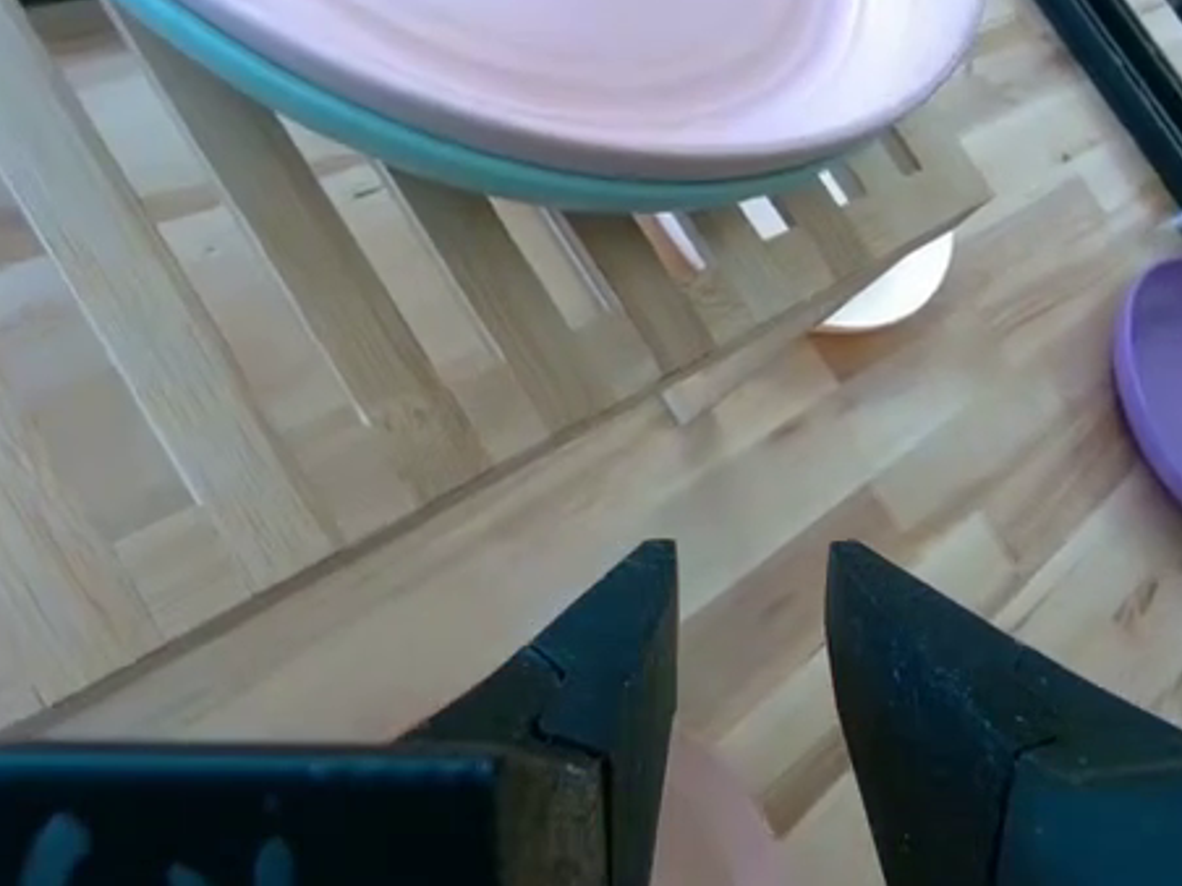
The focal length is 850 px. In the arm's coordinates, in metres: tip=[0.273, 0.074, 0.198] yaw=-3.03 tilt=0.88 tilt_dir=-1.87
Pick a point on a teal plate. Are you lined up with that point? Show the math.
Teal plate: at (367, 147)
Spot straight below the gripper: (444, 730)
Offset right in the image: about -0.057 m
Offset up in the image: about 0.067 m
Image right, in the arm's axes = (cos(yaw), sin(yaw)) = (cos(-3.03), sin(-3.03)) = (-0.994, -0.111)
Image up, in the arm's axes = (-sin(yaw), cos(yaw)) = (0.111, -0.994)
Move = offset right * image right + offset up * image up = -0.057 * (-0.994, -0.111) + 0.067 * (0.111, -0.994) = (0.064, -0.060) m
Goal = tip + move = (0.273, 0.074) + (0.064, -0.060) = (0.337, 0.014) m
Distance to move = sqrt(0.064^2 + (-0.060)^2) = 0.088 m
Lined up (within 0.02 m)? 0.088 >= 0.02, so no
